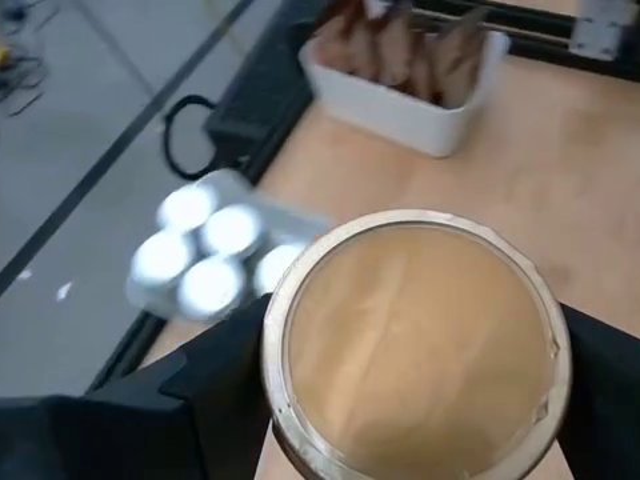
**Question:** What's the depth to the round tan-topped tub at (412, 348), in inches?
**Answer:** 3.4 in

